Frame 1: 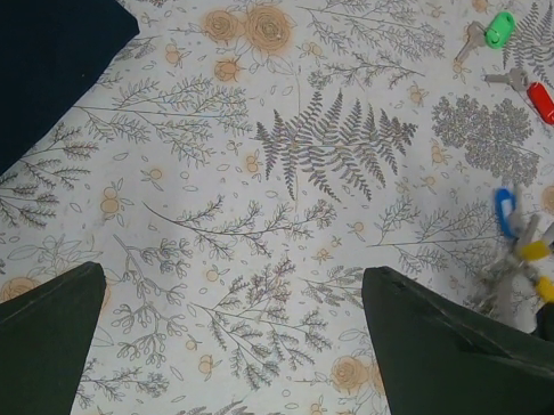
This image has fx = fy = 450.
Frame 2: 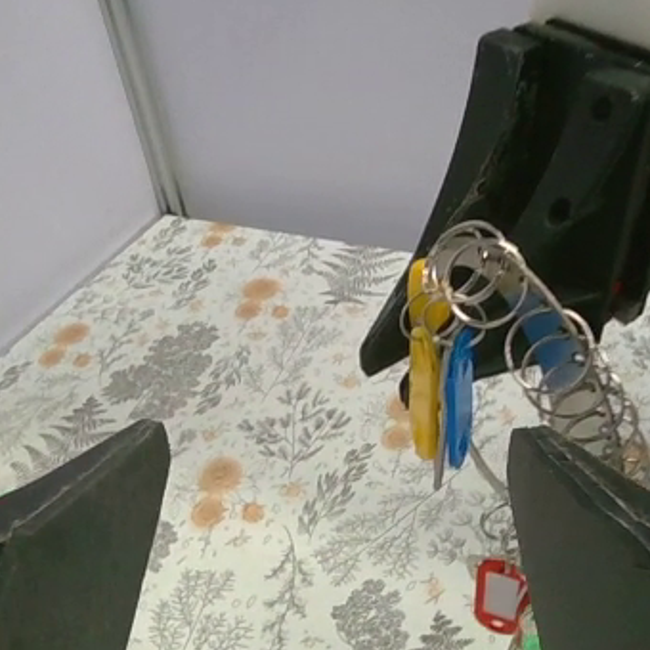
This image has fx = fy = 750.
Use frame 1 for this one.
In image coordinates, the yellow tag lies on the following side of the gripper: right.
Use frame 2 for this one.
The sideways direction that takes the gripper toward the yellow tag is right.
